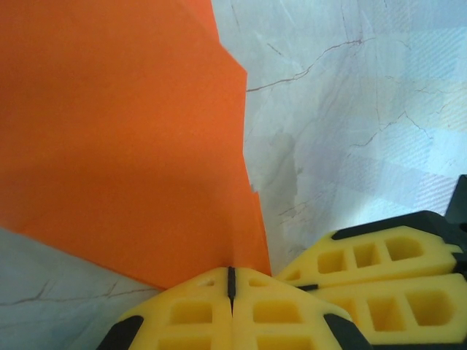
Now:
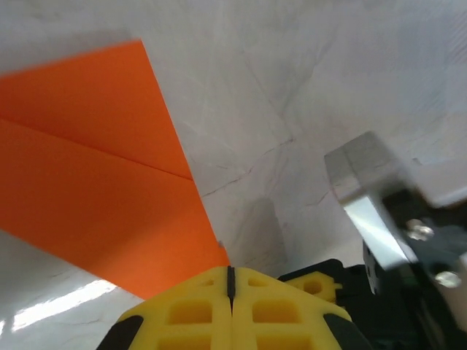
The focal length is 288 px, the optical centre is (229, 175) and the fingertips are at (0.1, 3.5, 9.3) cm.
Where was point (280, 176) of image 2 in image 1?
[338, 93]
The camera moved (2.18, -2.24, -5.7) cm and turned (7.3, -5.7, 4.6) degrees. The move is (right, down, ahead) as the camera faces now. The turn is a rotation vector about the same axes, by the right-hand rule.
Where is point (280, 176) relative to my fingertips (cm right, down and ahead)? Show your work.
Match in image 1: (338, 93)
Lens distortion: small
With the camera's turn undone = (338, 93) rotated by (-7.3, 5.7, -4.6) degrees = (363, 119)
Parallax in x = 363 - 280 = 83 px
Pixels from centre = 363 - 229 = 134 px
Depth = (focal length × move right - pixels from centre × move ahead) / parallax = (288 × 2.18 - 134 × (-5.7)) / 83 = (627.84 - (-763.8)) / 83 = 1391.64 / 83 = 16.8 cm
Right of the camera = (x - centre x) × depth / focal length = (280 - 229) × 16.8 / 288 = 3.0 cm
Down from the camera = (y - centre y) × depth / focal length = (176 - 175) × 16.8 / 288 = 0.1 cm
Offset = (right, down, depth) - fingertips = (3.0, 0.1, 16.8) - (0.1, 3.5, 9.3) = (2.9, -3.4, 7.5) cm
Would the fingertips close on that exact spot? no
